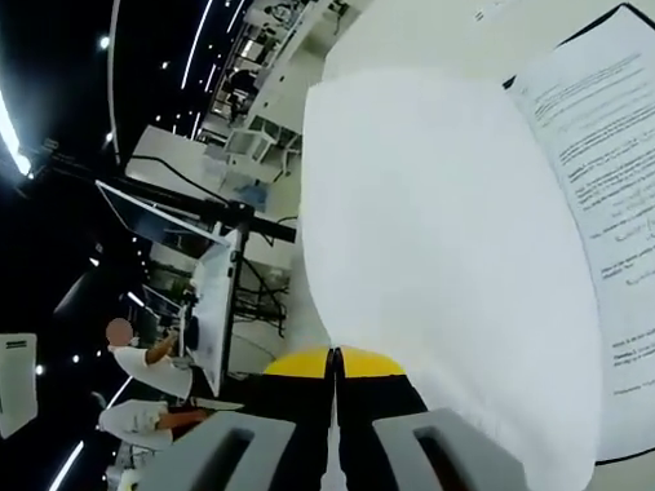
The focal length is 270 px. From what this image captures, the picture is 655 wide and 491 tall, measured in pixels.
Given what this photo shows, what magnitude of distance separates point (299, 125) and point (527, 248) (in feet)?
9.034

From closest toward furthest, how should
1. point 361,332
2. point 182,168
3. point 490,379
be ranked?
point 490,379, point 361,332, point 182,168

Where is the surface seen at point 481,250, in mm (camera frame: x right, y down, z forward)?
(119, 5, 189)

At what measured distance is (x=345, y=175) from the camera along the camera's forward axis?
433 mm

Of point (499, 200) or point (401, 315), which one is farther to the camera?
point (401, 315)

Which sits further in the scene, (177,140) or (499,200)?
(177,140)

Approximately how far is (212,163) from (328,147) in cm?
354.2

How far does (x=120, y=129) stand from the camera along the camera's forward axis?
119.02 inches

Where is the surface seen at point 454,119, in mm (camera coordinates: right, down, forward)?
(135, -133, 246)

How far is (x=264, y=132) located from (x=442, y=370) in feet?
9.852

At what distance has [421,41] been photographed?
1.077 ft

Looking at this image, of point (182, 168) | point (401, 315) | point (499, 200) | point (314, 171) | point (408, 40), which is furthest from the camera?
point (182, 168)

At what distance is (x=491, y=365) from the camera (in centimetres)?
15.2

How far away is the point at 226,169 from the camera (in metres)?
3.461

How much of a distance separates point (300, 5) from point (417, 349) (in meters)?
6.133

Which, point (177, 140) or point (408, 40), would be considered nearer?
point (408, 40)

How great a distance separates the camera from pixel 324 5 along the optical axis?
163.1cm

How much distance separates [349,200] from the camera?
1.312 feet

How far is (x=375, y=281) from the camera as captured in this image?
0.298 m

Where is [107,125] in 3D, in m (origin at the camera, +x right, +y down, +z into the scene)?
(-2.977, -1.557, 2.518)

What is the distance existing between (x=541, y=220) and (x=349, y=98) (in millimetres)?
482

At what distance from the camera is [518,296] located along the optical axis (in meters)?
0.149

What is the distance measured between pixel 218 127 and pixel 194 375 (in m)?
4.774
